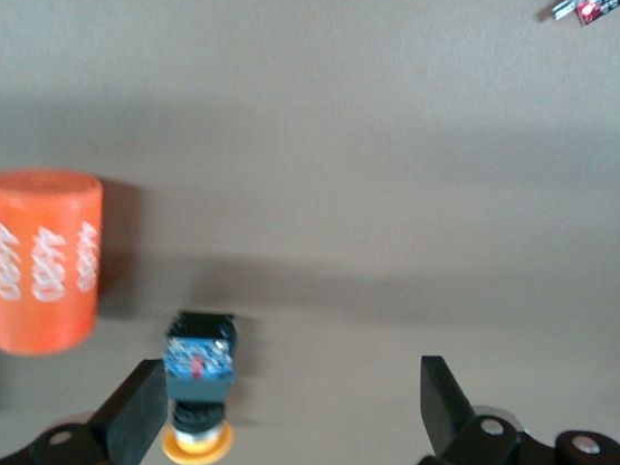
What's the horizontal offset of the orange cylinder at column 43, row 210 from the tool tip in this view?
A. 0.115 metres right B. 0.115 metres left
B

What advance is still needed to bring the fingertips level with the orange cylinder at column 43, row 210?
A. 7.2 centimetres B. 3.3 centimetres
B

